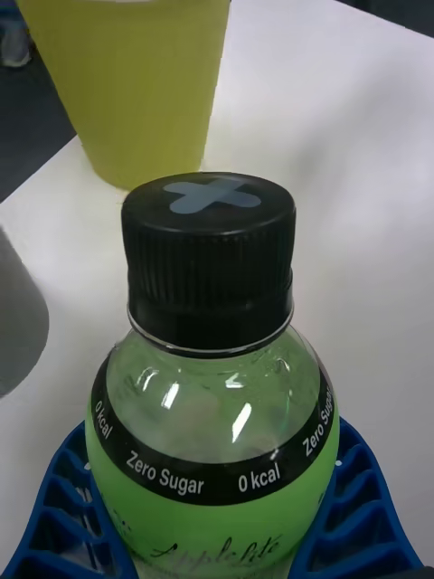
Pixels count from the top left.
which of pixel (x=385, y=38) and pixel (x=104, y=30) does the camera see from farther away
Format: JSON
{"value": "pixel (x=385, y=38)"}
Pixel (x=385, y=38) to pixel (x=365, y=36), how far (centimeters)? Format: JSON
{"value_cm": 3.8}
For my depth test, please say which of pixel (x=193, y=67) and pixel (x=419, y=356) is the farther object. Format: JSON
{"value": "pixel (x=419, y=356)"}
